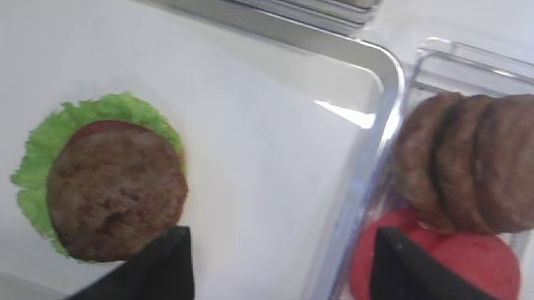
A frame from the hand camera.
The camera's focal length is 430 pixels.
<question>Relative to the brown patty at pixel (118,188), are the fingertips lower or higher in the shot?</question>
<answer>lower</answer>
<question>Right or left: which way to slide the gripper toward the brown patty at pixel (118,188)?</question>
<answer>left</answer>
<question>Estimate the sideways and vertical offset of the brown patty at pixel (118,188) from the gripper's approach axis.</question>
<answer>10.8 cm left; 4.8 cm down</answer>
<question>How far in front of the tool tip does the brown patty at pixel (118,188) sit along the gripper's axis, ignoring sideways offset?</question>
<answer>15.7 cm</answer>
